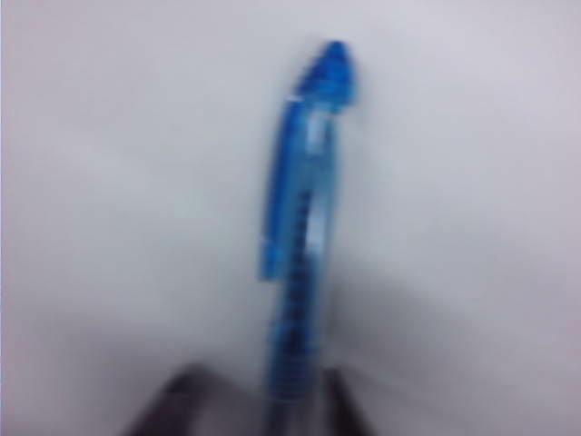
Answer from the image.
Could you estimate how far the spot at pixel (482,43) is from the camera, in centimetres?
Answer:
9.4 cm
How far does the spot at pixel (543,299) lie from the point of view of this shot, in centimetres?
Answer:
10.4 cm
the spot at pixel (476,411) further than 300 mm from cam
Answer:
No
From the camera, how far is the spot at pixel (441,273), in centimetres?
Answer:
10.3 cm
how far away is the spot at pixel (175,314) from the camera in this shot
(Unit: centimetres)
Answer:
10.5 cm
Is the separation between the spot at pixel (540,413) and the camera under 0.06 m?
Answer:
No
